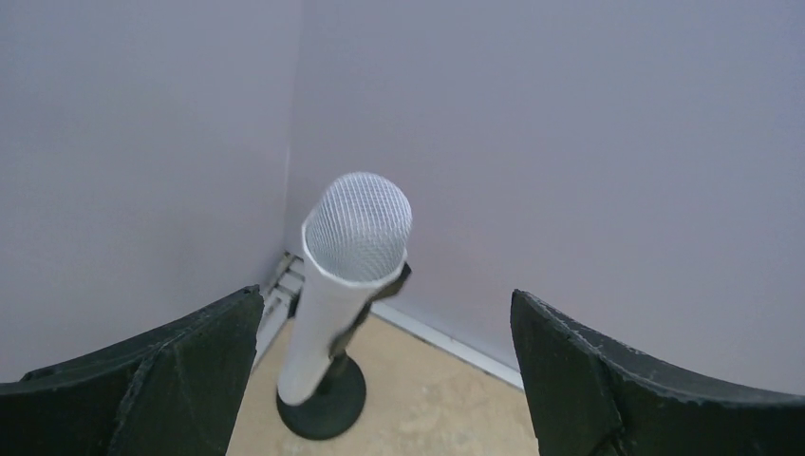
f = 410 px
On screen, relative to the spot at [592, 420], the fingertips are higher.
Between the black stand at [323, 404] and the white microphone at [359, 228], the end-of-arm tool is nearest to the white microphone.
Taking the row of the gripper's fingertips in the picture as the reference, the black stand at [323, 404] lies below it.
